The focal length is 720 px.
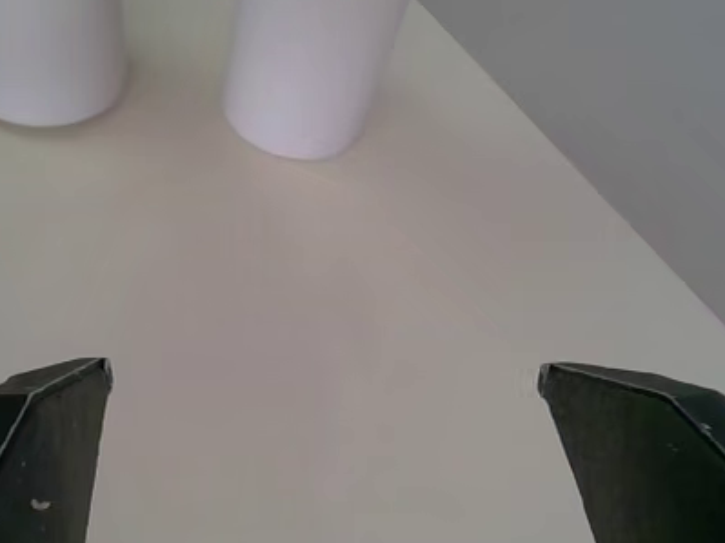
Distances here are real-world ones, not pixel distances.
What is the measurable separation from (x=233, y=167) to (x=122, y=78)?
0.072 meters

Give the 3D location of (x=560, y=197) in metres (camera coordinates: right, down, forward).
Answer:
(0.110, -0.041, 0.422)

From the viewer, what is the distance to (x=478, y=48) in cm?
48.9

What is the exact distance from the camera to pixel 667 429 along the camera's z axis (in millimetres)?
78

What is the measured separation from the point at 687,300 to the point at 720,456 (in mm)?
356

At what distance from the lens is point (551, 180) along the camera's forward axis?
1.408 ft

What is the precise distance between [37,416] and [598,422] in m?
0.067

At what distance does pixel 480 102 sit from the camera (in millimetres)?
454

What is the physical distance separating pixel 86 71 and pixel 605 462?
29.9 centimetres

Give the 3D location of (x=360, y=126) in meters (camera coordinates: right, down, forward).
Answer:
(-0.002, -0.076, 0.386)

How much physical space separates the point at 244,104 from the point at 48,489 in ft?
0.966

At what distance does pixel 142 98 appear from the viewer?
0.361 meters

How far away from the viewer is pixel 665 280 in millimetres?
405

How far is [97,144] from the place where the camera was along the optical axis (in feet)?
1.096

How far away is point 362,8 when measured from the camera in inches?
12.23

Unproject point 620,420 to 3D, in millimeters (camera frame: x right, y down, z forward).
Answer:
(30, 18, 88)

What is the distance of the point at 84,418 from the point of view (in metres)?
0.086
